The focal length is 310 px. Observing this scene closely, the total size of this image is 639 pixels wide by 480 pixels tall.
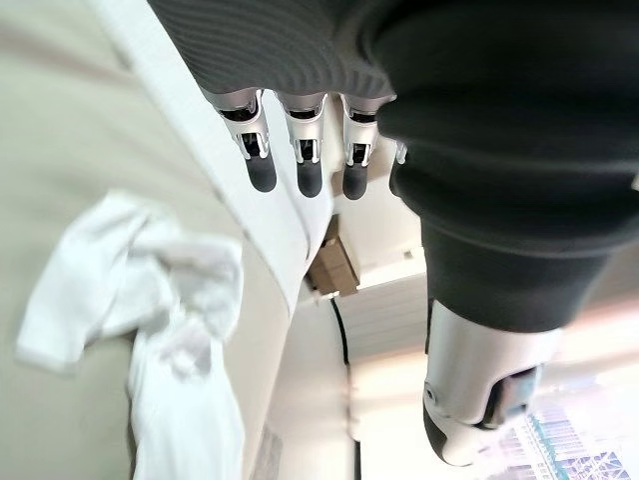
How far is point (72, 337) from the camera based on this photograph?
0.911 ft

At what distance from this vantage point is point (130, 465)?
29.9 centimetres

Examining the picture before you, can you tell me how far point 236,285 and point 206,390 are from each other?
13.3 cm

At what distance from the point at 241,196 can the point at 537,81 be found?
65.6 centimetres

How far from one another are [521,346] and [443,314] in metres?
0.01

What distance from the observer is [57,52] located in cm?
33.6

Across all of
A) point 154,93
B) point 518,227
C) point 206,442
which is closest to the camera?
point 518,227

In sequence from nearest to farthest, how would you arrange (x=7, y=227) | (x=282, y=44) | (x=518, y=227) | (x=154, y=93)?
(x=518, y=227) → (x=282, y=44) → (x=7, y=227) → (x=154, y=93)

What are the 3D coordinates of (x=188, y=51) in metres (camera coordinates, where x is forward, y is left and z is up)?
(0.081, 0.036, 0.054)

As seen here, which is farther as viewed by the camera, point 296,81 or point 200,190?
point 200,190

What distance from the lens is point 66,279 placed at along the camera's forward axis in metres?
0.28

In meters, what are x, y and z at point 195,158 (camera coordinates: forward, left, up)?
(0.533, 0.226, 0.174)

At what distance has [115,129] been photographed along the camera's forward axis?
387mm

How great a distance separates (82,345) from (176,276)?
4.19 inches

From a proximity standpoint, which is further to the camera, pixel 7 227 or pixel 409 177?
pixel 7 227

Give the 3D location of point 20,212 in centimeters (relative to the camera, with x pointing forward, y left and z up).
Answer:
(25.8, 25.5, 4.0)

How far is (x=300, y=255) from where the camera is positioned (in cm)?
91.6

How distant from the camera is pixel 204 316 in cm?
36.2

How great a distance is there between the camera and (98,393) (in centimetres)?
28.9

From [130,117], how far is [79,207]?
0.603ft

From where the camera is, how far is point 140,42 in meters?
0.48

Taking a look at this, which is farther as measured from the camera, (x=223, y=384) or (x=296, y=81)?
(x=223, y=384)
